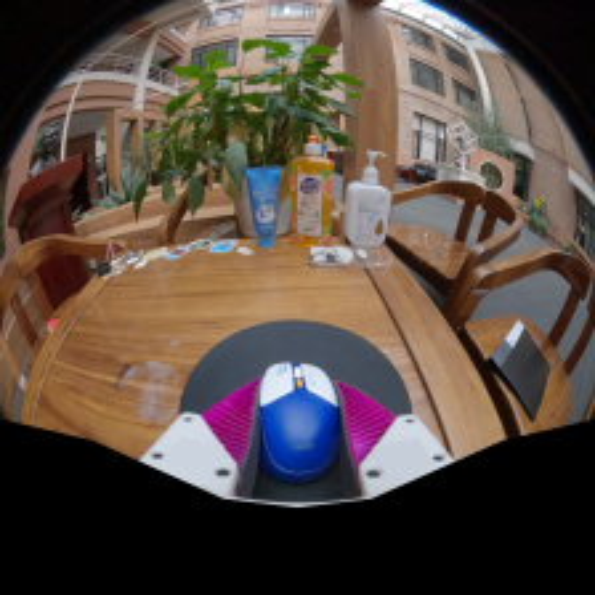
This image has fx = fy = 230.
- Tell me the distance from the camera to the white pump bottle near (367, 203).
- About 40.3cm
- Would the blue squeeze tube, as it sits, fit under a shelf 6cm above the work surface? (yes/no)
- No
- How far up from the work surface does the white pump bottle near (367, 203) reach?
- About 14.0cm
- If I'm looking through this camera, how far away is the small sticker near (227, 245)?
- About 46.6cm
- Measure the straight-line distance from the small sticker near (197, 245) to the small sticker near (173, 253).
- About 5.7cm
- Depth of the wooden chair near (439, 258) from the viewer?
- About 80.1cm
